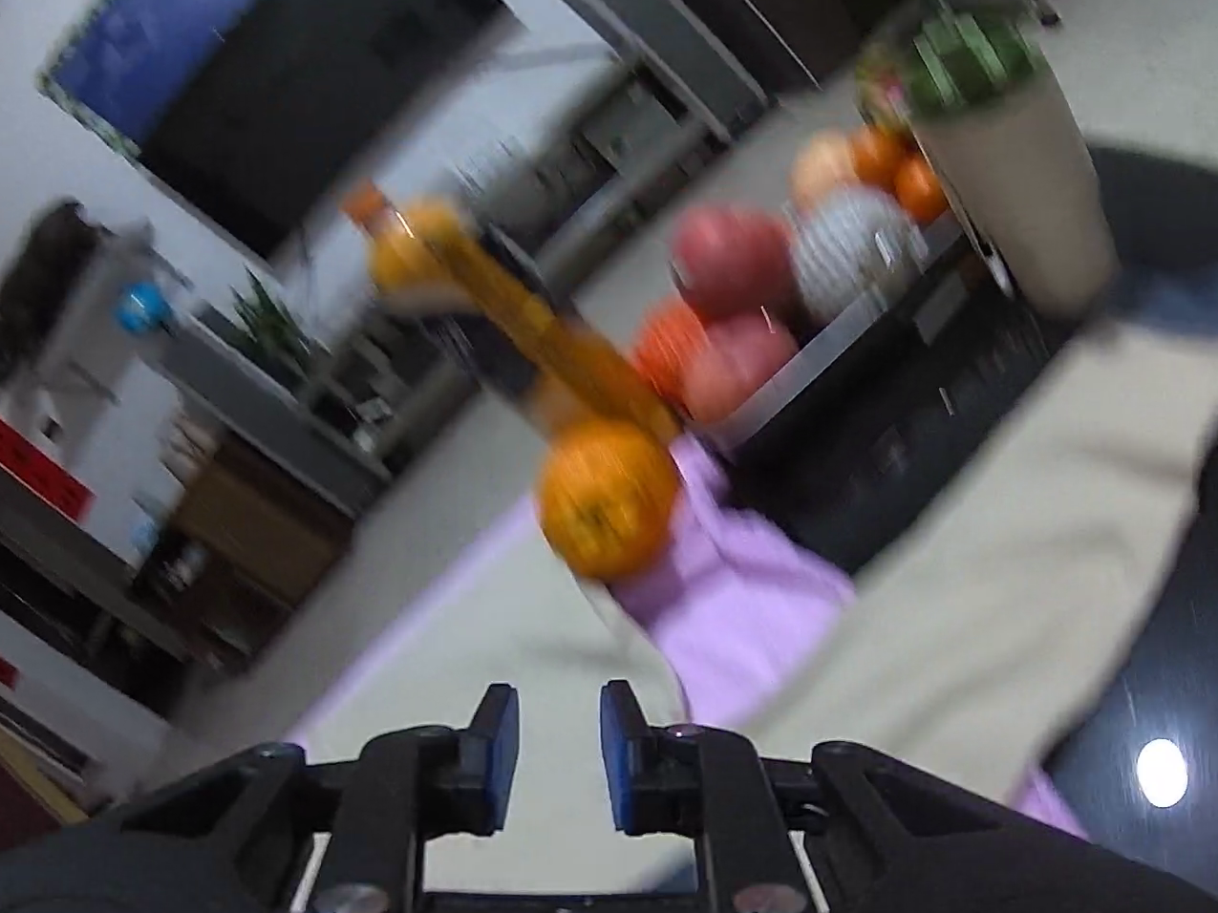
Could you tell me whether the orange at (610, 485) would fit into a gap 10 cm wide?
yes

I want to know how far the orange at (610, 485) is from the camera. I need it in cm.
40.7 cm

